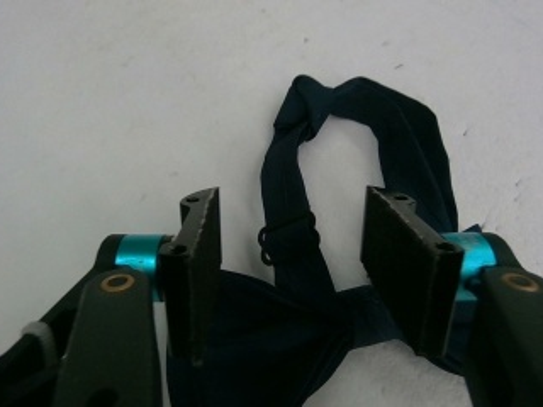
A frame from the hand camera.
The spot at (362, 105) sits 0.154 metres from the camera.
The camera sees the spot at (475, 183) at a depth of 0.151 metres.
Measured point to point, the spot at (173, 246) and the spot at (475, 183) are 0.129 metres apart.
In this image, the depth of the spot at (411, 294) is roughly 0.078 metres.
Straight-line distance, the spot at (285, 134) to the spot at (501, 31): 0.135 metres.
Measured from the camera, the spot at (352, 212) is 0.141 metres away.
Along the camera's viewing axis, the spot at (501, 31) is 0.191 metres out.
